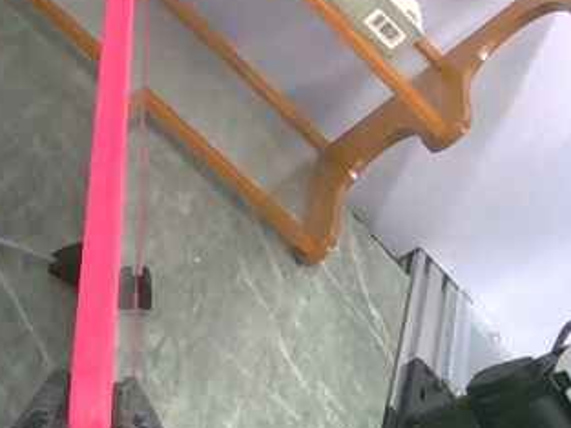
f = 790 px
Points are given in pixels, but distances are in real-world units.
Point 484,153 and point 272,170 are 24.1 centimeters apart.
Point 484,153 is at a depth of 85.6 centimeters.
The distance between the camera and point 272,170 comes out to 73.7 centimeters.
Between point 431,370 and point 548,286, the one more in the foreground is point 431,370.
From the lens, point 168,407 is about 48.7 centimeters away.
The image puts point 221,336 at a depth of 56.7 centimeters.
